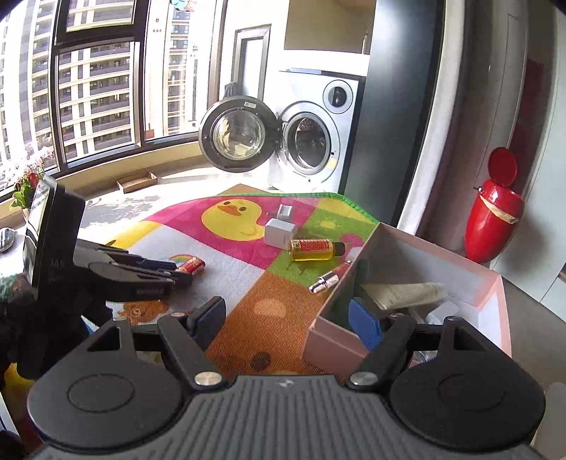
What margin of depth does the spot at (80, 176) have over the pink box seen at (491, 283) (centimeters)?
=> 118.3 centimeters
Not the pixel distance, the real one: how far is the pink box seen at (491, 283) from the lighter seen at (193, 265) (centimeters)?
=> 40.7 centimeters
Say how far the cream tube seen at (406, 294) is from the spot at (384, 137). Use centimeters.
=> 107.3 centimeters
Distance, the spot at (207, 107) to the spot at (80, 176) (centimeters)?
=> 124.1 centimeters
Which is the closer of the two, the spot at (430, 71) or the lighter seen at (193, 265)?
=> The lighter seen at (193, 265)
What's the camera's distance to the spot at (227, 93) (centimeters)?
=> 184.4 centimeters
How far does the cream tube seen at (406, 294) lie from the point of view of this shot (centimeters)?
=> 28.1 centimeters
